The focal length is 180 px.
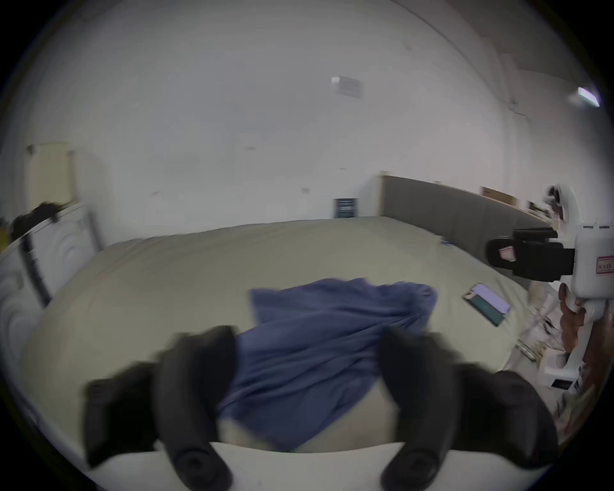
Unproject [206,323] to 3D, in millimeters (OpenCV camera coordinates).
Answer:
(-232, 178, 352)

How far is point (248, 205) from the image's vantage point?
1073 mm

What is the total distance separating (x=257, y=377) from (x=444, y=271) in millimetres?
693

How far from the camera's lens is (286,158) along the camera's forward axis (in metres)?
1.036

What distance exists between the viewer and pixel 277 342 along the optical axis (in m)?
0.318

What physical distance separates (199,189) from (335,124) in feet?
3.174

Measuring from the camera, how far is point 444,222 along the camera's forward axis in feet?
2.537

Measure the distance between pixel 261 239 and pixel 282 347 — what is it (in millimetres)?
579

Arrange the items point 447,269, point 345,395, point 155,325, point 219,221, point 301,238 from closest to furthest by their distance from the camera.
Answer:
point 345,395 < point 155,325 < point 447,269 < point 301,238 < point 219,221

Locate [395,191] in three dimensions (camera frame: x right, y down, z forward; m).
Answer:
(0.603, -0.376, 1.111)

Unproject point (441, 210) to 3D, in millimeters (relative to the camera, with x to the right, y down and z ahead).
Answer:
(714, -192, 783)

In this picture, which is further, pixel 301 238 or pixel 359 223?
pixel 359 223

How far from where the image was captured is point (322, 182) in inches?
46.15

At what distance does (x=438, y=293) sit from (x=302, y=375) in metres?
0.466

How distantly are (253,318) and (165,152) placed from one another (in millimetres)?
1084

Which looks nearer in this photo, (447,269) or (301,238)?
(447,269)

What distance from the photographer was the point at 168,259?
1.987 feet

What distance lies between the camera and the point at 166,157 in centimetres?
78.0

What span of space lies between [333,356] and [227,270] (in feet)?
1.415

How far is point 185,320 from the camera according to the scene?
1.141 feet

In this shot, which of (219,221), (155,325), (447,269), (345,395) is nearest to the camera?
(345,395)

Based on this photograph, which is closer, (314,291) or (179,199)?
(314,291)

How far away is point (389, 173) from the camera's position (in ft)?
4.038
